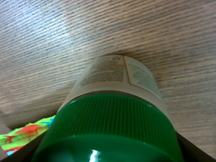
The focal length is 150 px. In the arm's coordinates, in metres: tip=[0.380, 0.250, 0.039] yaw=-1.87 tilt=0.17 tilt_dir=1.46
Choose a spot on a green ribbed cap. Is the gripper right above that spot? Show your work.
Green ribbed cap: at (112, 121)
Going straight down, the gripper lands at: (120, 93)
Gap right in the image ≈ 0.004 m
Gap up in the image ≈ 0.034 m, after correcting for the viewing angle (in raw pixels, the point is below the landing spot)
Image right, in the arm's axes = (cos(yaw), sin(yaw)) = (cos(-1.87), sin(-1.87)) = (-0.295, -0.956)
Image up, in the arm's axes = (-sin(yaw), cos(yaw)) = (0.956, -0.295)
Move = gap right * image right + gap up * image up = 0.004 * (-0.295, -0.956) + 0.034 * (0.956, -0.295) = (0.031, -0.014) m
New position = tip + move = (0.380, 0.250) + (0.031, -0.014) = (0.411, 0.236) m
Distance to move = sqrt(0.031^2 + (-0.014)^2) = 0.034 m
Lined up (within 0.02 m)? 0.034 >= 0.02, so no
